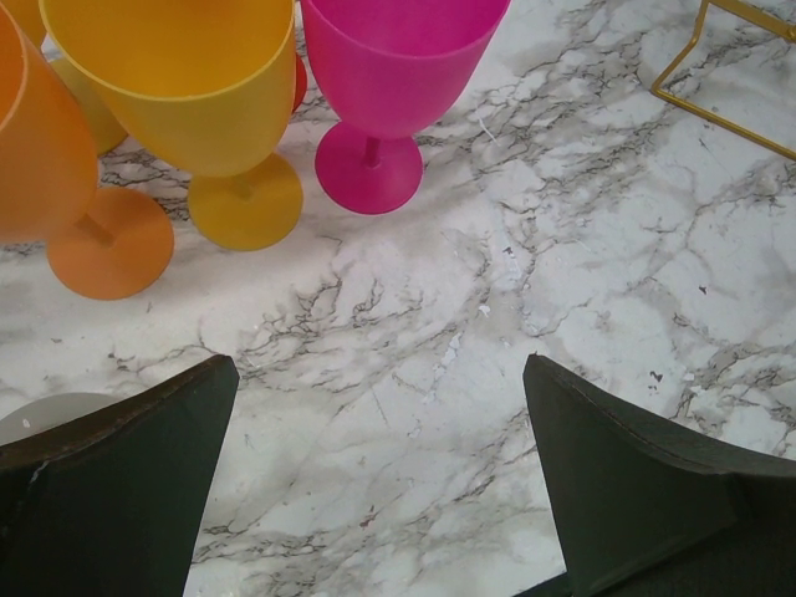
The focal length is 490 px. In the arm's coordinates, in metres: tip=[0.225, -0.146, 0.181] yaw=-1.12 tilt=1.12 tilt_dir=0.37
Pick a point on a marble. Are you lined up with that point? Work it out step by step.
Marble: at (587, 226)
Spot straight below the gripper: (352, 396)
Error right in the picture ≈ 0.171 m
Error up in the picture ≈ 0.124 m
Picture right, in the arm's axes = (cos(yaw), sin(yaw)) = (cos(-1.12), sin(-1.12)) = (0.436, -0.900)
Picture up, in the arm's axes = (-sin(yaw), cos(yaw)) = (0.900, 0.436)
Move = error right * picture right + error up * picture up = 0.171 * (0.436, -0.900) + 0.124 * (0.900, 0.436) = (0.186, -0.100) m
Target = tip + move = (0.225, -0.146) + (0.186, -0.100) = (0.411, -0.246) m
Distance to move = sqrt(0.186^2 + (-0.100)^2) = 0.211 m
Lined up (within 0.02 m)? 0.211 >= 0.02, so no
